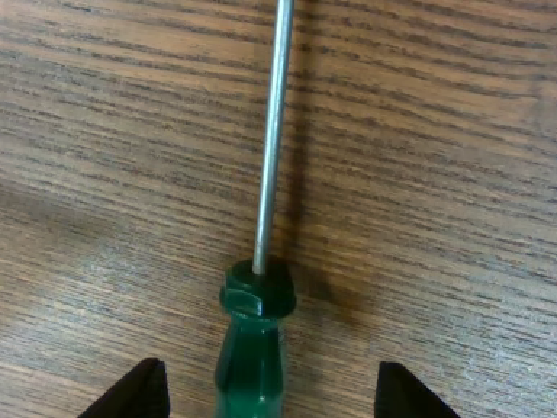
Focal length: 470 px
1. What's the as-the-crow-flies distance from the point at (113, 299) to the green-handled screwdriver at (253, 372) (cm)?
4
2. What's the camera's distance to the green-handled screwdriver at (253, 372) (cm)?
10
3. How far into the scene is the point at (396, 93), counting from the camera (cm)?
9
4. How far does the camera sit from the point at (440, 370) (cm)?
11
